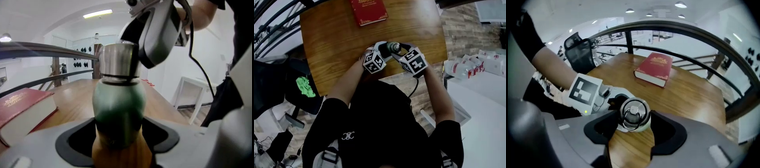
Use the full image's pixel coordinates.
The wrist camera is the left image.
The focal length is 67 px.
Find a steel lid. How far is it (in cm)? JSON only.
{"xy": [117, 61], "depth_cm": 6.9}
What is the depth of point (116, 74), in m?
0.074
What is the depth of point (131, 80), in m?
0.079
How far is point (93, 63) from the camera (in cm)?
101.1
